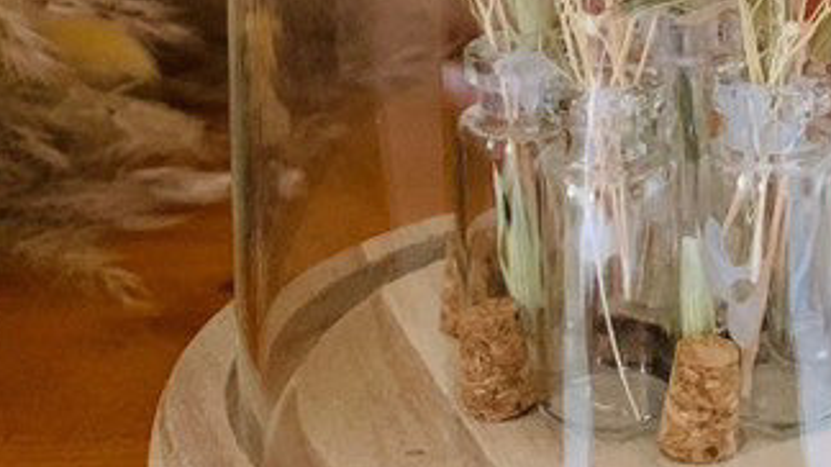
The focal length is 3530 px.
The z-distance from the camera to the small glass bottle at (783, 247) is 15.7 inches.
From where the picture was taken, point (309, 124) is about 17.3 inches away.
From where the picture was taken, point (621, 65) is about 15.6 inches away.
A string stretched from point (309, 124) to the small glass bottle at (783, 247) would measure 2.8 inches.
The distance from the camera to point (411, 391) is 16.1 inches.
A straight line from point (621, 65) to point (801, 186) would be 1.0 inches long.
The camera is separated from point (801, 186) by 15.8 inches.
